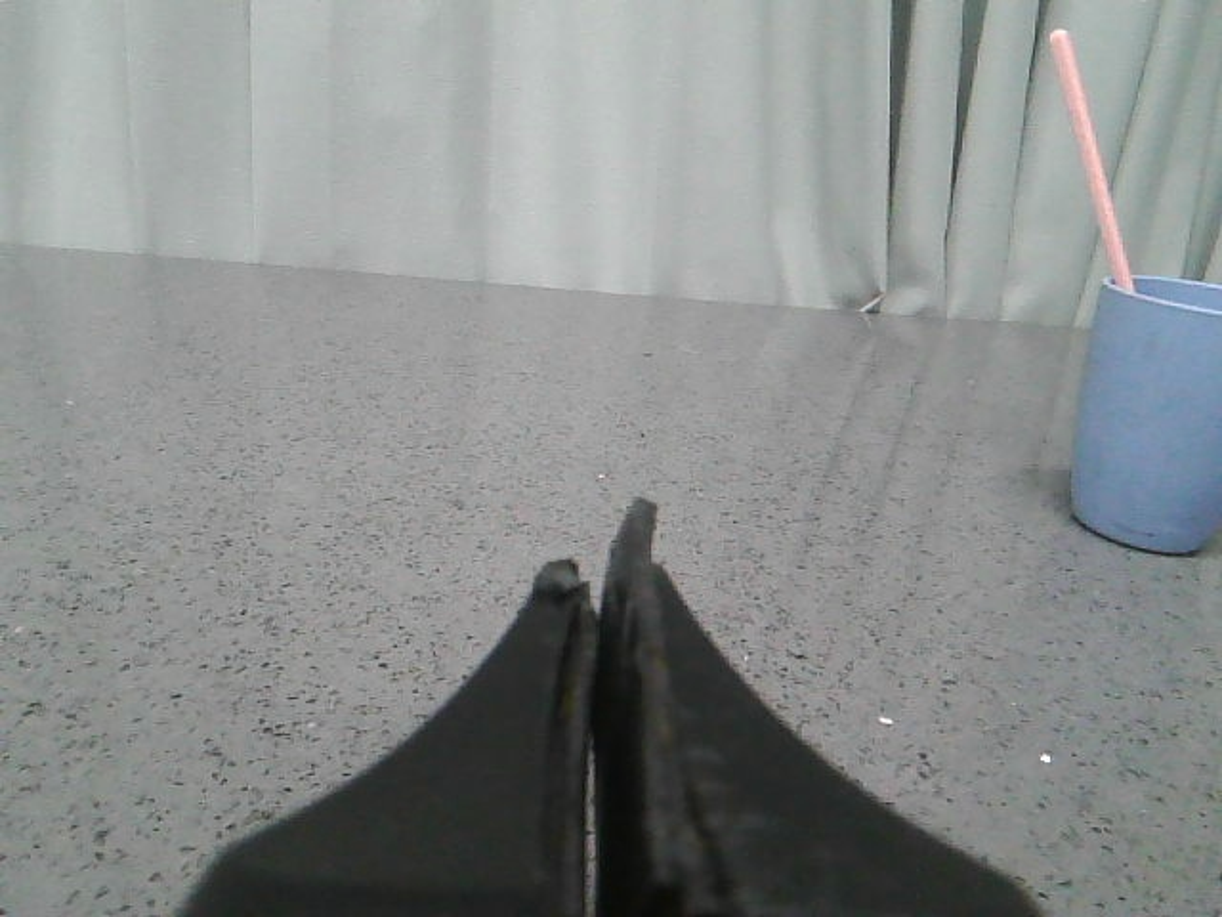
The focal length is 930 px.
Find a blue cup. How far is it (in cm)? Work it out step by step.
Position in the image: (1148, 447)
Edges: (1146, 277), (1146, 549)
Size in the image = 549 - 277 = 272 px
Actual size ≈ 11.9 cm
Depth = focal length * actual size / size in the image = 930 * 11.9 / 272 = 40.7 cm
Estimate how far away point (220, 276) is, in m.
0.719
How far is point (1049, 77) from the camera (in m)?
0.769
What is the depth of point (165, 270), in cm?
71.7
